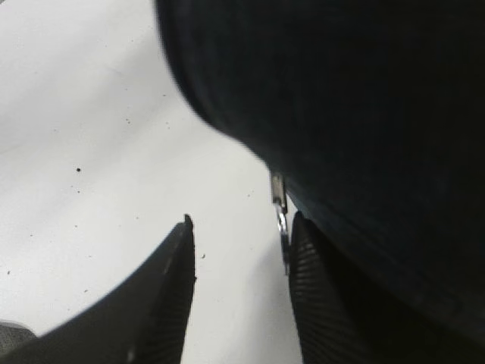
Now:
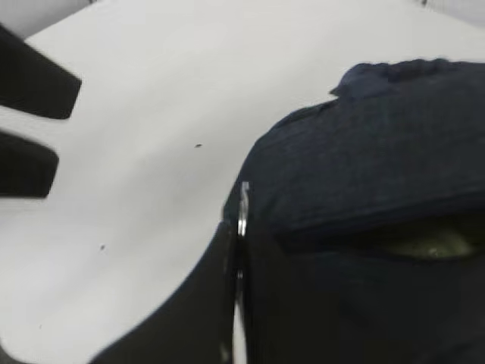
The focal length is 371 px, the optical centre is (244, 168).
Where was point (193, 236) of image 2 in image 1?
[188, 128]
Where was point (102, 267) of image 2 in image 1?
[77, 190]
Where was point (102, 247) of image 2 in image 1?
[77, 170]
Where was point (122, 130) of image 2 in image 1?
[96, 47]
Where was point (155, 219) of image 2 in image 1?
[138, 122]
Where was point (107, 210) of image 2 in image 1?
[81, 129]
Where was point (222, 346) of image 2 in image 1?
on the gripper
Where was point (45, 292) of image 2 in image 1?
[11, 234]
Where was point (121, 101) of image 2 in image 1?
[95, 21]
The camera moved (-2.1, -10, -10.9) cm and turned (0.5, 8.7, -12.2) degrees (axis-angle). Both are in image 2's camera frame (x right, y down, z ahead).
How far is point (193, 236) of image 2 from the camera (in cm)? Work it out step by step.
In image 1: (188, 128)
Lens distortion: small
Corrected for the turn = (188, 128) rotated by (-0.5, -8.7, 12.2) degrees = (139, 113)
Parallax in y = 113 - 236 = -123 px
Pixels from centre = 113 - 168 = -55 px
Depth = (focal length * move down - pixels from centre * move ahead) / parallax = (371 * (-10) - (-55) * (-10.9)) / (-123) = (-3710 - 599.5) / (-123) = -4309.5 / (-123) = 35.0 cm
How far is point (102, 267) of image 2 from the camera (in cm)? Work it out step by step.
In image 1: (77, 190)
Lens distortion: small
Corrected for the turn = (77, 190) rotated by (-0.5, -8.7, 12.2) degrees = (3, 150)
Parallax in y = 150 - 267 = -117 px
Pixels from centre = 150 - 168 = -18 px
Depth = (focal length * move down - pixels from centre * move ahead) / parallax = (371 * (-10) - (-18) * (-10.9)) / (-117) = (-3710 - 196.2) / (-117) = -3906.2 / (-117) = 33.4 cm
